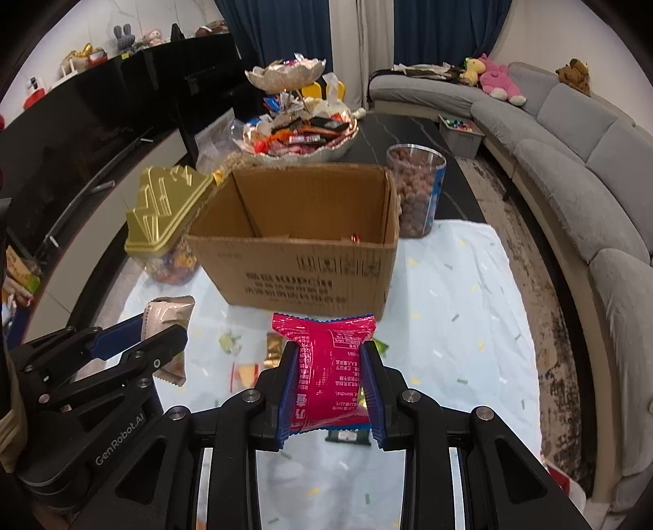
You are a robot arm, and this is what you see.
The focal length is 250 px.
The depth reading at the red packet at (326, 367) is 11 cm.
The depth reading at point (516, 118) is 96 cm.
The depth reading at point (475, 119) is 124 cm.
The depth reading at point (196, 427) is 6 cm.
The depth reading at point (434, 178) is 33 cm.
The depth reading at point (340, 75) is 179 cm.
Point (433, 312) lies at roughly 34 cm from the camera.
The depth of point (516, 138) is 84 cm.
